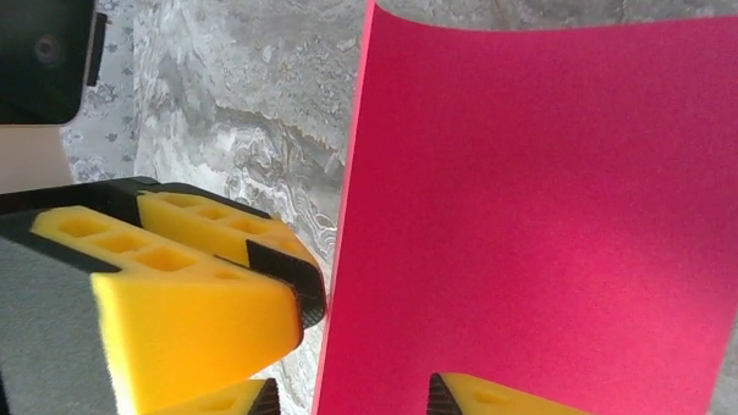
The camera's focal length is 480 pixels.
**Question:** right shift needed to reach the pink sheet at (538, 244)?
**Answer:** Yep

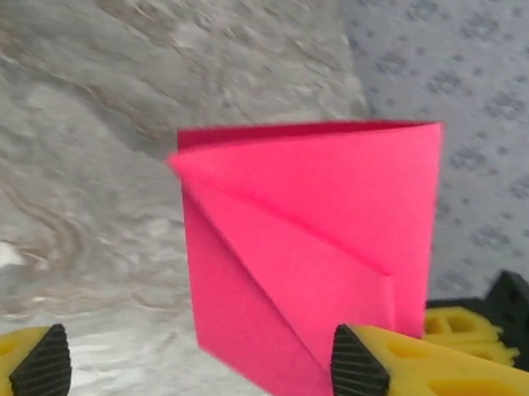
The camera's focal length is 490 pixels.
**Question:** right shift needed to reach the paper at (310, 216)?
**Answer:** Yep

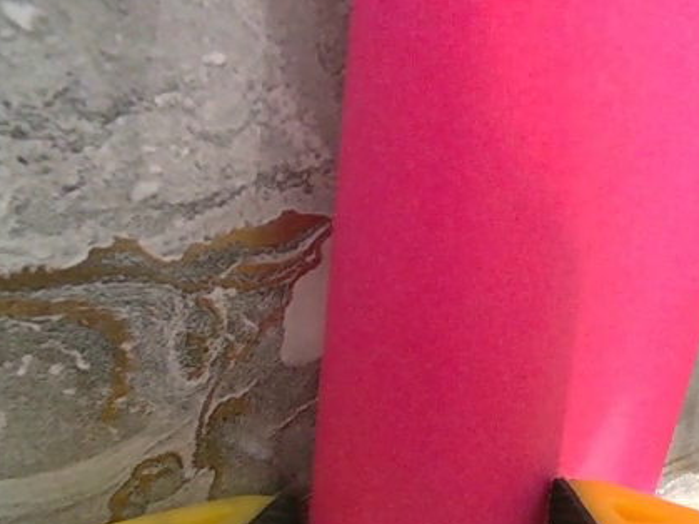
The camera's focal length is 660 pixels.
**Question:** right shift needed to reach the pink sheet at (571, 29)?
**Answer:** Yep

